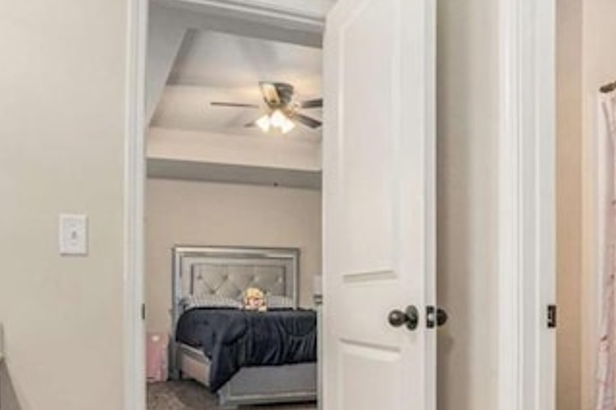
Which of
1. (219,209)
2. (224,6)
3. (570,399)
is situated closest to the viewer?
(224,6)

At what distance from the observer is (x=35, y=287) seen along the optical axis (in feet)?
5.80

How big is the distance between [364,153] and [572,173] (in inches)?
52.5

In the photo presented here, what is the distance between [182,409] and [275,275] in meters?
2.64

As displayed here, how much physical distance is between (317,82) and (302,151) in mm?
1651

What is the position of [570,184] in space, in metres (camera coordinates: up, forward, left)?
(0.08, 2.68, -1.20)

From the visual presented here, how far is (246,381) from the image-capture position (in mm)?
4355

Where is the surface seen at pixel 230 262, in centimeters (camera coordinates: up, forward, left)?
(-69, 656, 91)

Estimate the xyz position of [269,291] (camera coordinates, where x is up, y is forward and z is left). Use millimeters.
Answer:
(-1055, 6735, 473)

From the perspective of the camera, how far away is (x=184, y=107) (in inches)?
198

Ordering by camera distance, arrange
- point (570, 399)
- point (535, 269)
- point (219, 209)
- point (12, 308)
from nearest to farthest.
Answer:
point (535, 269) < point (12, 308) < point (570, 399) < point (219, 209)

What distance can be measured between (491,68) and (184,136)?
4454 millimetres

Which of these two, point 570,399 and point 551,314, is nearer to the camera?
point 551,314

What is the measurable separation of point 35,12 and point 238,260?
489 centimetres

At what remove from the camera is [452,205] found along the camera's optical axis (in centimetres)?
168

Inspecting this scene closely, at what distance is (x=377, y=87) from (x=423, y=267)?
0.61 meters

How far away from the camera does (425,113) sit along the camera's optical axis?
5.02 ft

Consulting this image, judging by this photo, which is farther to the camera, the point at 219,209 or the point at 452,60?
the point at 219,209

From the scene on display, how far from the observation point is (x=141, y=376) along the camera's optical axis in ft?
6.01

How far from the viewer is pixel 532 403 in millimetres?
1370

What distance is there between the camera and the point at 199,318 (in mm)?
5179

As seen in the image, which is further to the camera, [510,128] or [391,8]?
[391,8]

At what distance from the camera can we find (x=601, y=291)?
2.46 m
